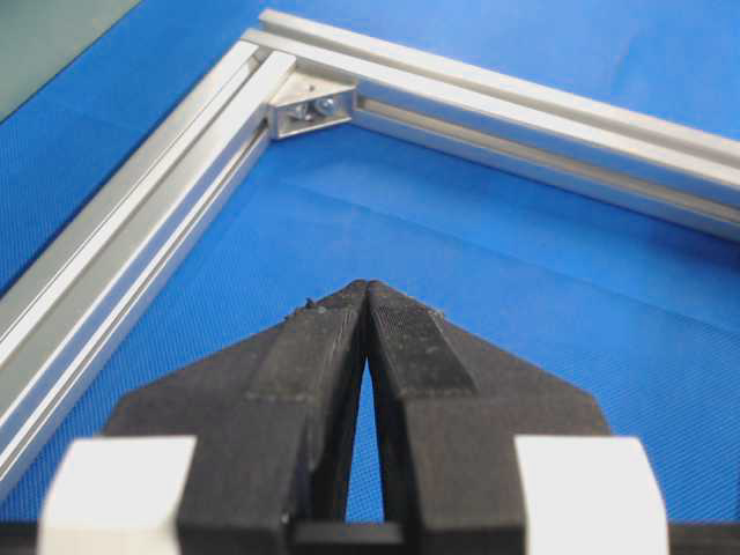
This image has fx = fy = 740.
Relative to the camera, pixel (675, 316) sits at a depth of 275 millimeters.
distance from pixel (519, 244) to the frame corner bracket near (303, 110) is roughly 108 millimeters
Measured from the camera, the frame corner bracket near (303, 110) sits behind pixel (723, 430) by 71 millimeters.
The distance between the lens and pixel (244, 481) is 64 millimeters.
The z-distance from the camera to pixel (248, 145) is 311 millimeters.
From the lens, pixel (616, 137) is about 295 millimeters away.
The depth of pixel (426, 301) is 274 millimeters.
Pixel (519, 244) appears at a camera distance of 295 millimeters.
